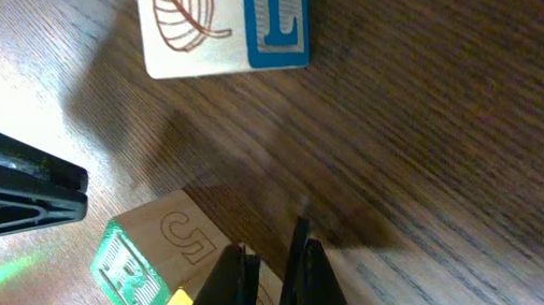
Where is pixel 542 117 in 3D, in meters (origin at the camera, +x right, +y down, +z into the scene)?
(0.055, -0.007, 0.074)

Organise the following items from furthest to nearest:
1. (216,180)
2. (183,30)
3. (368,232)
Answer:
(216,180) > (368,232) > (183,30)

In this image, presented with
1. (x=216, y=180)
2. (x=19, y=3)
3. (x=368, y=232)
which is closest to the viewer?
(x=368, y=232)

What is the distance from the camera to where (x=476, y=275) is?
8.7 cm

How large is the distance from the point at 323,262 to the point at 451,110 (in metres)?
0.046

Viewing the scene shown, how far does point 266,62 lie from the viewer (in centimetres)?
7.5

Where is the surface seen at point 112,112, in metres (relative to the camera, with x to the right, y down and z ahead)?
(-0.067, -0.017, 0.142)

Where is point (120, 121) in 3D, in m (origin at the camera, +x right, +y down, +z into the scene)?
(-0.063, -0.013, 0.140)

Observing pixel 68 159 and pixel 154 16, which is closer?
pixel 154 16

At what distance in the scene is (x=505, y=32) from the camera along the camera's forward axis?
0.242ft

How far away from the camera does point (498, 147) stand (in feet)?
0.260

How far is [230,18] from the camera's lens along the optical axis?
0.069 metres

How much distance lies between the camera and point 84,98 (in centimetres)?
14.9

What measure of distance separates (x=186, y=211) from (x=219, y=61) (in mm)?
67

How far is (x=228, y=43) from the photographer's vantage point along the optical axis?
71mm

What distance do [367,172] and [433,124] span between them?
0.020m

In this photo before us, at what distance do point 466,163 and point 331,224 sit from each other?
0.127 feet

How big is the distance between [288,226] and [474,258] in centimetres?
4.9

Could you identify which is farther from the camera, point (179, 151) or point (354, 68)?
point (179, 151)

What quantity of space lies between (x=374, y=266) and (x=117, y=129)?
0.110m

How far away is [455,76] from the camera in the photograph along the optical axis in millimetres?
80

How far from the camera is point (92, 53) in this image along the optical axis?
0.140m

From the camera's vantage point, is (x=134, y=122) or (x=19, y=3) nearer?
(x=134, y=122)
